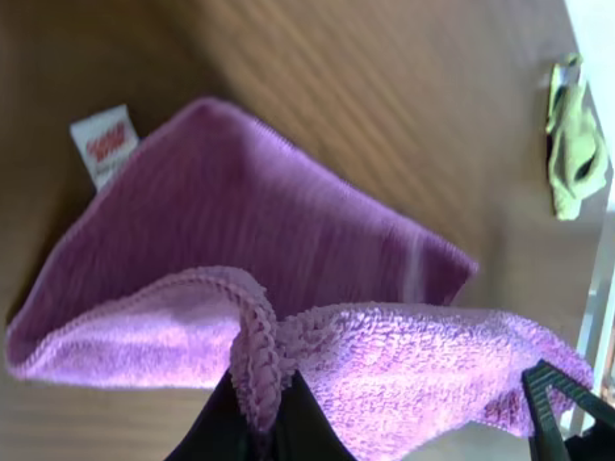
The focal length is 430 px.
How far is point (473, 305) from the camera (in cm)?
41.4
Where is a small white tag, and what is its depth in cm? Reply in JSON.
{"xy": [104, 134], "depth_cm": 15.3}
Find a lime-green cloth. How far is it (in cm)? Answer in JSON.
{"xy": [577, 166], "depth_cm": 49.6}
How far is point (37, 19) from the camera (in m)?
0.13
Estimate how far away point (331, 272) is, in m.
0.25
